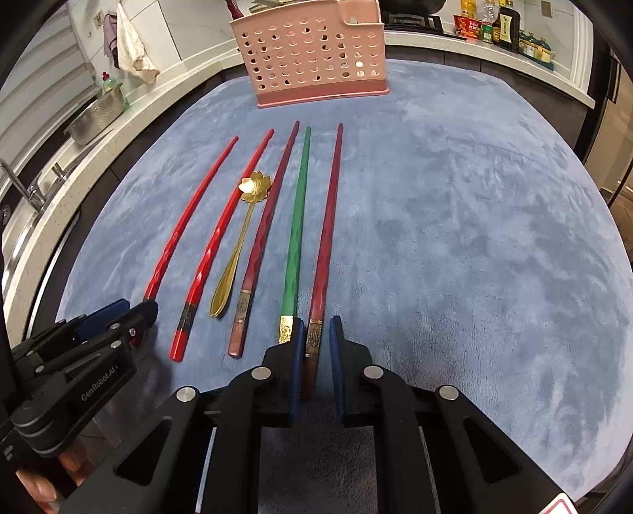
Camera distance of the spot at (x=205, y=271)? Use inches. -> roughly 6.1 in
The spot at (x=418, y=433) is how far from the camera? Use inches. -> roughly 1.9 in
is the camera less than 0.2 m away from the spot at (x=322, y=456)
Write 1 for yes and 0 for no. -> 1
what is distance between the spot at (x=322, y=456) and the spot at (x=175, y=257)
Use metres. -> roughly 0.173 m
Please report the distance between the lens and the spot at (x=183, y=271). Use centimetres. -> roughly 16.3 cm
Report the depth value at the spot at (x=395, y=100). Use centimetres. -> roughly 24.3 cm
